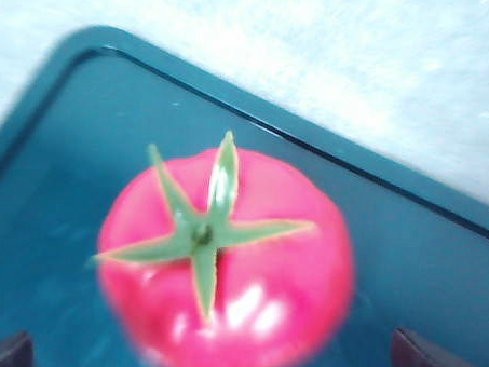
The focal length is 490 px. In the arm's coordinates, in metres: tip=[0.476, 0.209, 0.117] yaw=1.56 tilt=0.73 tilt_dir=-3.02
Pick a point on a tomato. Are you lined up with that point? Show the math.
Tomato: at (226, 254)
Where the gripper would land if lowered straight down: (220, 351)
Gap right in the image ~ 0.002 m
Gap up in the image ~ 0.025 m
Image right, in the arm's axes = (cos(yaw), sin(yaw)) = (cos(1.56), sin(1.56)) = (0.011, 1.000)
Image up, in the arm's axes = (-sin(yaw), cos(yaw)) = (-1.000, 0.011)
Move = gap right * image right + gap up * image up = 0.002 * (0.011, 1.000) + 0.025 * (-1.000, 0.011) = (-0.025, 0.002) m
Goal = tip + move = (0.476, 0.209) + (-0.025, 0.002) = (0.451, 0.211) m
Distance to move = sqrt((-0.025)**2 + 0.002**2) = 0.025 m
Lined up (within 0.02 m)? 0.025 >= 0.02, so no
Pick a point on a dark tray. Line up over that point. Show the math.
Dark tray: at (453, 270)
Where the gripper would land if lowered straight down: (220, 351)
Gap right in the image ~ 0.088 m
Gap up in the image ~ 0.038 m
Image right, in the arm's axes = (cos(yaw), sin(yaw)) = (cos(1.56), sin(1.56)) = (0.011, 1.000)
Image up, in the arm's axes = (-sin(yaw), cos(yaw)) = (-1.000, 0.011)
Move = gap right * image right + gap up * image up = 0.088 * (0.011, 1.000) + 0.038 * (-1.000, 0.011) = (-0.037, 0.088) m
Goal = tip + move = (0.476, 0.209) + (-0.037, 0.088) = (0.439, 0.297) m
Distance to move = sqrt((-0.037)**2 + 0.088**2) = 0.095 m
Lined up already (within 0.02 m)? 0.095 >= 0.02, so no
